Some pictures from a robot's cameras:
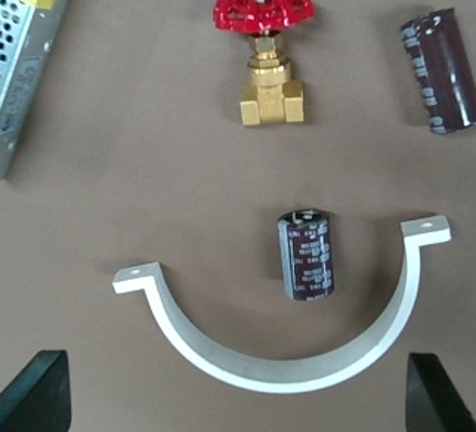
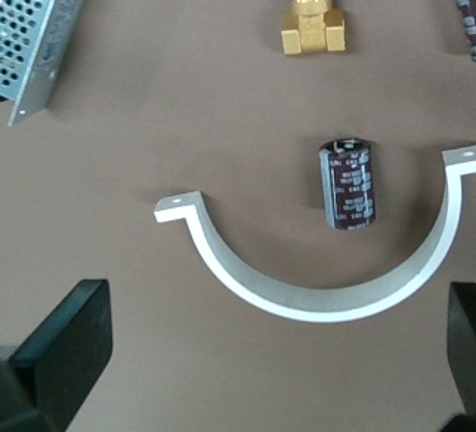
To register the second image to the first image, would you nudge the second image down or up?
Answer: down
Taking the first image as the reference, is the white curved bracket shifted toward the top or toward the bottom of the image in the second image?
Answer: toward the top
